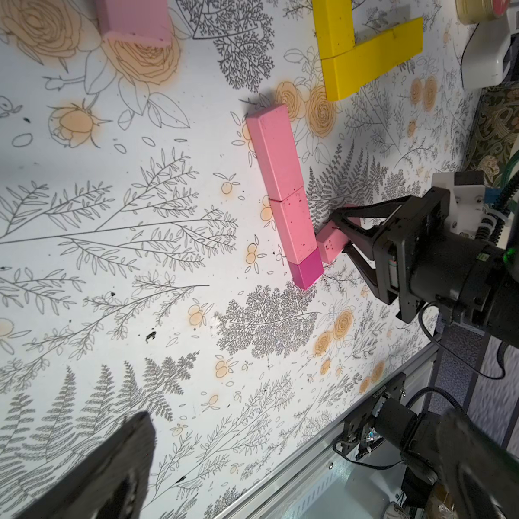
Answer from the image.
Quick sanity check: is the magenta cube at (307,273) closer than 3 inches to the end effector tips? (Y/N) N
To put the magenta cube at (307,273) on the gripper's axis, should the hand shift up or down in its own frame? down
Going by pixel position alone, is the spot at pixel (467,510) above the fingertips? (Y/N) N
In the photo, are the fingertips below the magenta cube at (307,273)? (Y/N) Y
